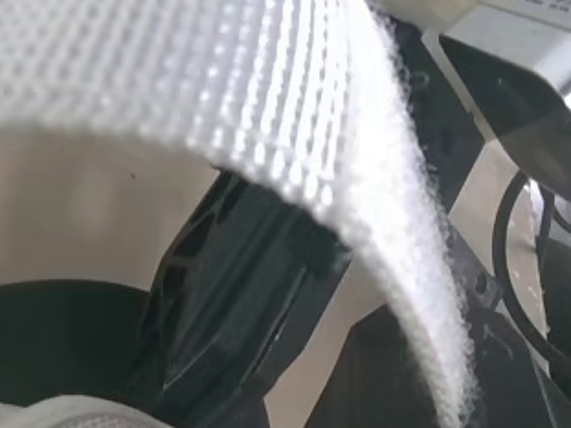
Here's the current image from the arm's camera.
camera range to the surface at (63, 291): 6 inches
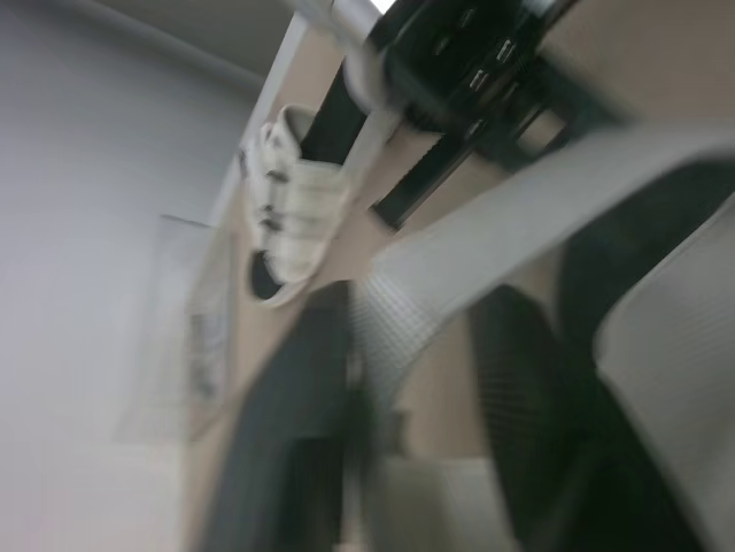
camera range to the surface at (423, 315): 3 inches
